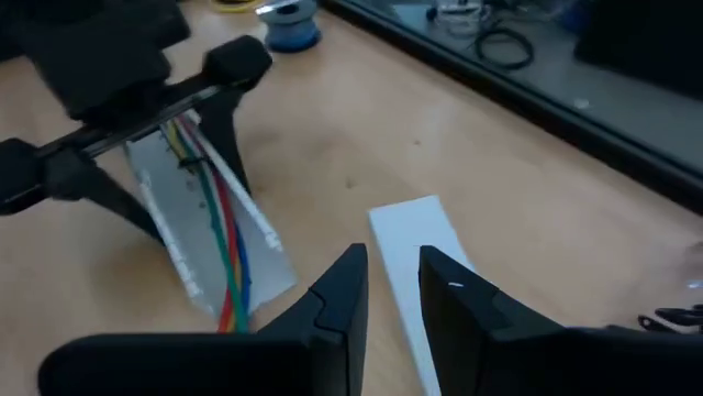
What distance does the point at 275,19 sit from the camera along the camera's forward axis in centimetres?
39.0

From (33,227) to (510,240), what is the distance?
35.1 centimetres

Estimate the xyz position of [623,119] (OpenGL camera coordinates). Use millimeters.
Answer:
(269, 80, -353)

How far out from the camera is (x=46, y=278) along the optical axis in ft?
0.789

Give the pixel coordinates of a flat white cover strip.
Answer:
(412,248)

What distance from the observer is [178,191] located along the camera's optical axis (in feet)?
0.914

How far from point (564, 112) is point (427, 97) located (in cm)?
11.8

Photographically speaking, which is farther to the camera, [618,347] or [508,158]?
[508,158]

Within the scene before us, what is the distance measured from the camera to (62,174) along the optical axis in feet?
0.629

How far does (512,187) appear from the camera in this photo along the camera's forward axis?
27.1 cm

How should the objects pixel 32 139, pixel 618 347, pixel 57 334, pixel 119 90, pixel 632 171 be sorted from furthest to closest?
pixel 32 139
pixel 632 171
pixel 57 334
pixel 119 90
pixel 618 347

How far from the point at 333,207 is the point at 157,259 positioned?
12.8 centimetres

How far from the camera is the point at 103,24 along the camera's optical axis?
0.186 metres

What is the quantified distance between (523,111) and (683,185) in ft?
0.416

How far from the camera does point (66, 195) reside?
0.199m

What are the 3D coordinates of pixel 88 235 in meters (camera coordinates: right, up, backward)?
(-0.196, -0.027, -0.262)

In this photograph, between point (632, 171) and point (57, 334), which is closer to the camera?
point (57, 334)

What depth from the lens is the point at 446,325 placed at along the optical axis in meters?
0.076
